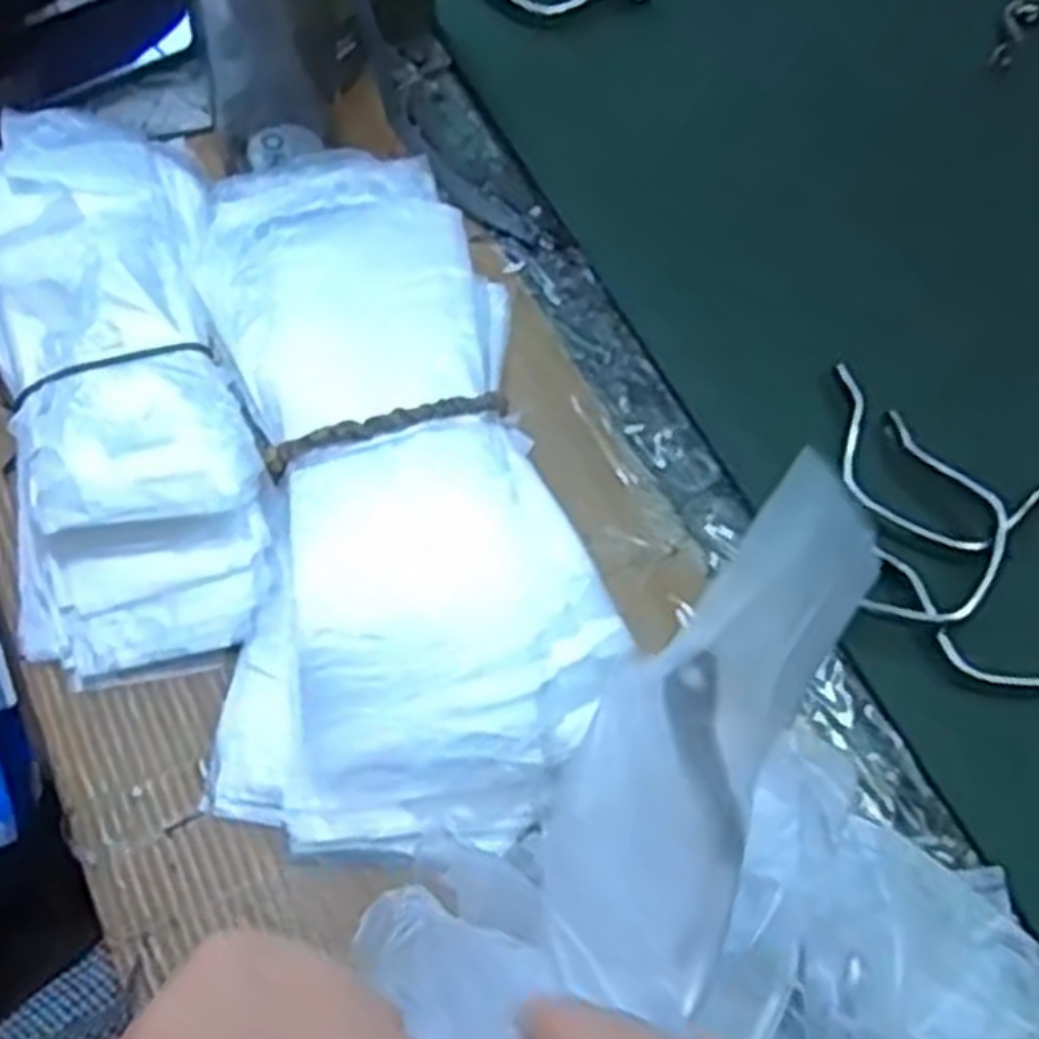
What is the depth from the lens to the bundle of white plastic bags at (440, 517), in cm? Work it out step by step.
Edge pixels: (400, 160), (413, 852)
Real span across the line of sight ≈ 33.3 cm
Span in the image = √((413 − 400)² + (852 − 160)²) = 692 px
Focal length ≈ 1100 px
Depth = focal length × real span / span in the image = 1100 × 33.3 / 692 = 52.9 cm
